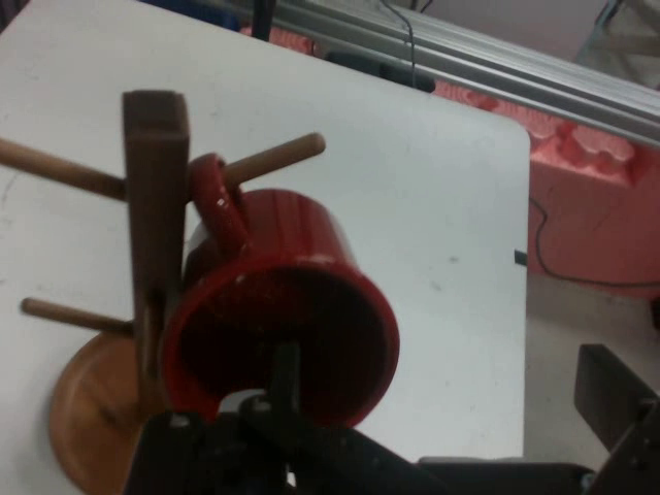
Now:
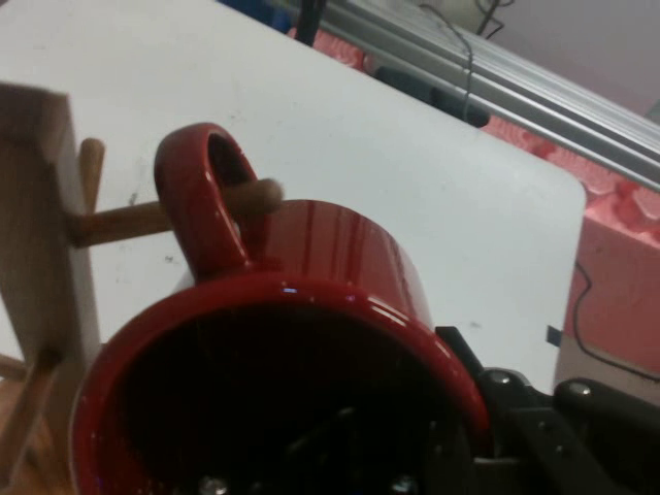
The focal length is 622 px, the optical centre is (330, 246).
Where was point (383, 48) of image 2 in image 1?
[330, 34]
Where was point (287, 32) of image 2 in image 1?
[240, 31]
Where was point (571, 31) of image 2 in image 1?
out of view
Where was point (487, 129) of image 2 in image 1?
[434, 94]
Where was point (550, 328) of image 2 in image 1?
[517, 252]
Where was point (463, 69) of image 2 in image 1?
[405, 43]
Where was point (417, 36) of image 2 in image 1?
[360, 19]
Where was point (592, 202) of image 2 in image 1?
[538, 146]
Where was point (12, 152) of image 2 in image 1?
[159, 138]
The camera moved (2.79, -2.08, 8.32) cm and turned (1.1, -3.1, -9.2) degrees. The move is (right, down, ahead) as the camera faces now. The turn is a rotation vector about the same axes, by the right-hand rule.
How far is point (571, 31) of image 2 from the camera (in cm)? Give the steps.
Same point in image 1: out of view, so can't triangulate
Depth ~ 94.9 cm
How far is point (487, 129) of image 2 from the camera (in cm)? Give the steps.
Same point in image 1: (434, 94)
Lens distortion: small
Without the rotation = (434, 94) rotated by (-1.1, 3.1, 9.2) degrees = (491, 126)
Parallax in x = 491 - 487 = 4 px, too small to triangulate
Depth ~ 100.4 cm
